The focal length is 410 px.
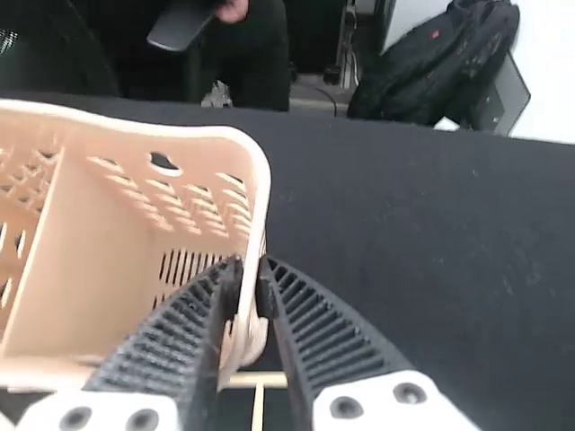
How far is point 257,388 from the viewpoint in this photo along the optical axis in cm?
24.2

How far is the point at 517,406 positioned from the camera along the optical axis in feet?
0.774

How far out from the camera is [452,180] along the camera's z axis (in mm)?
342

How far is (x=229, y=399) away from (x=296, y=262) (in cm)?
10.0

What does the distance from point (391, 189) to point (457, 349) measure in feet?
0.437

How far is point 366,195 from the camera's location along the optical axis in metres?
0.334

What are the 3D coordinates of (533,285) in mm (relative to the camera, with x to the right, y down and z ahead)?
(173, 52, 283)

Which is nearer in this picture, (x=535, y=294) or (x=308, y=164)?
(x=535, y=294)

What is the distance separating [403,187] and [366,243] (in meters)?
0.067

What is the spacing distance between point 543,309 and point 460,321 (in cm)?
5.8

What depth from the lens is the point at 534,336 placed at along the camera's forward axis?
26.1 cm

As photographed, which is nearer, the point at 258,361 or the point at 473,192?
the point at 258,361

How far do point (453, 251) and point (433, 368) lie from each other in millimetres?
89

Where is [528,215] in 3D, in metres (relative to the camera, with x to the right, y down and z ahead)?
(0.192, 0.004, 0.320)

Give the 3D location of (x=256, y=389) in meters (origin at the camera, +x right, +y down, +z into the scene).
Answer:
(-0.015, 0.106, 0.242)

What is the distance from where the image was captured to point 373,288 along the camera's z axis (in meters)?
0.282

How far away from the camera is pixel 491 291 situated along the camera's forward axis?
28.1 centimetres

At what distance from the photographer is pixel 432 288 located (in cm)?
28.2

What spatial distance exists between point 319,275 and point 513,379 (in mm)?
133

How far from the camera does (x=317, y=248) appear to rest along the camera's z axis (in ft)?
0.993

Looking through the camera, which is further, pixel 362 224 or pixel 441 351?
pixel 362 224
